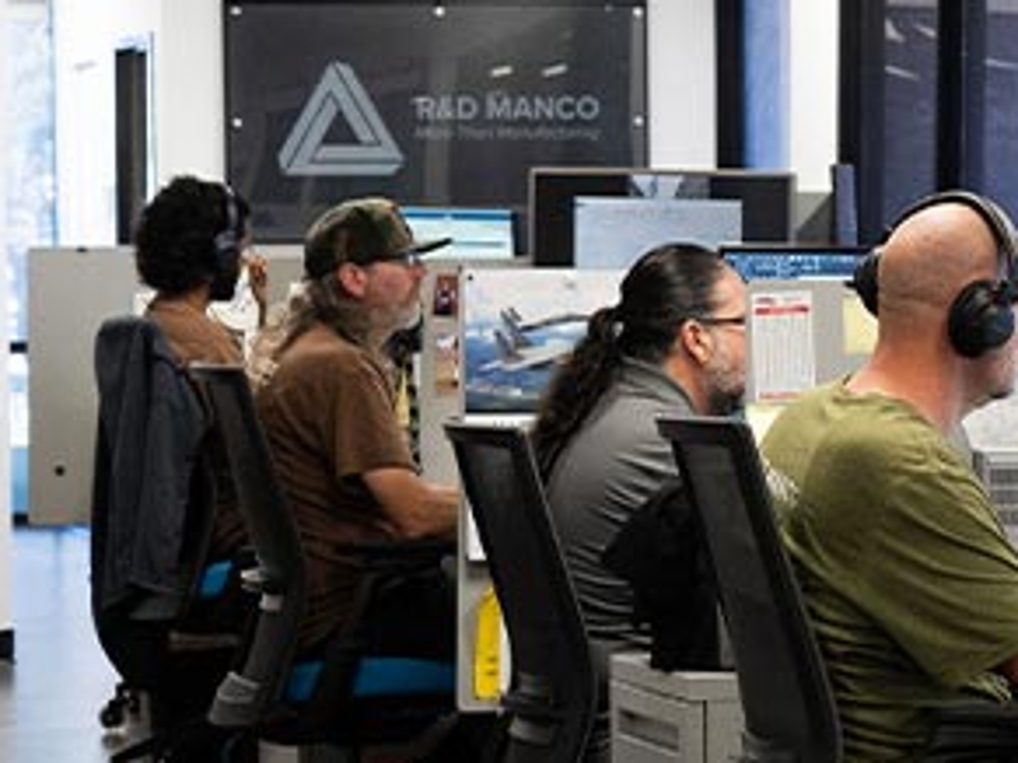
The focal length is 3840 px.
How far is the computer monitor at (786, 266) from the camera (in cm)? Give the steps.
Edges: (722, 256), (861, 256)
Real size ≈ 24.3 cm
Apparent size = 861 - 722 = 139 px
Distance from the camera = focal length * real size / apparent size = 3840 * 24.3 / 139 = 671.3 cm
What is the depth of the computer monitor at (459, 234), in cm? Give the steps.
Edges: (409, 229), (519, 232)
Real size ≈ 29.1 cm
Apparent size = sqrt((519 - 409)^2 + (232 - 229)^2) = 110 px
Distance from the camera = focal length * real size / apparent size = 3840 * 29.1 / 110 = 1015.9 cm
